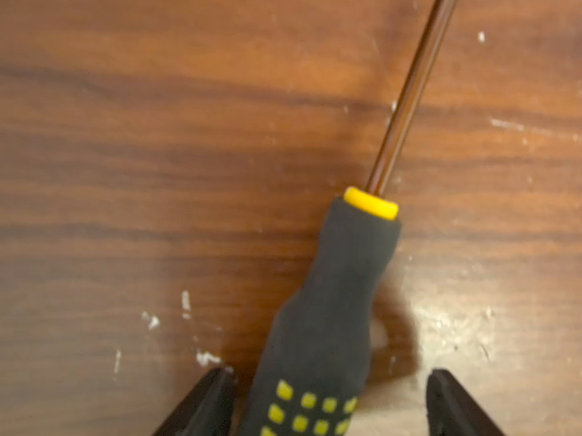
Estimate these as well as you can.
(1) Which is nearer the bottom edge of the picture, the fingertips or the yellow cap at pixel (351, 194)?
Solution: The fingertips.
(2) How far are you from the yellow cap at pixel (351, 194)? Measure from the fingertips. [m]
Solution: ~0.053 m.
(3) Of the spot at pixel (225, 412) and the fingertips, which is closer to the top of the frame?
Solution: The fingertips.
